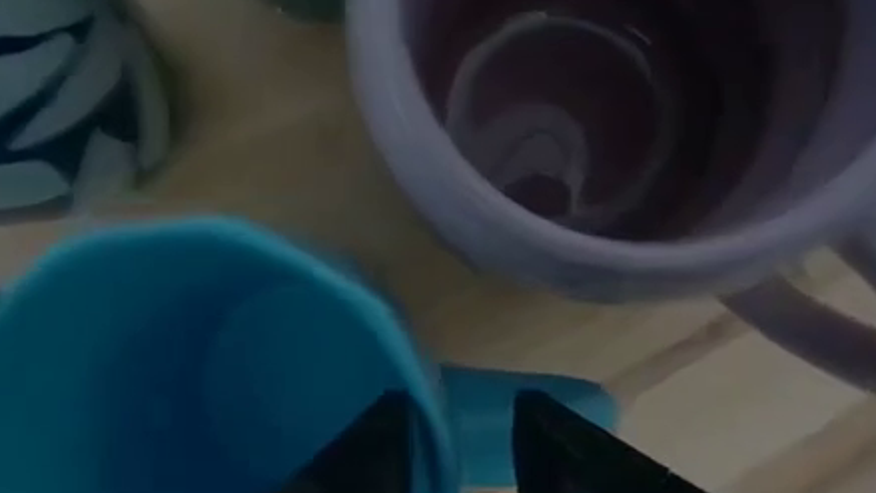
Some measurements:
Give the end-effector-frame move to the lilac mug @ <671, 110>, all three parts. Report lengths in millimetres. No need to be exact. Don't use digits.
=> right: sixty-three millimetres / up: forty-seven millimetres / forward: ninety-seven millimetres
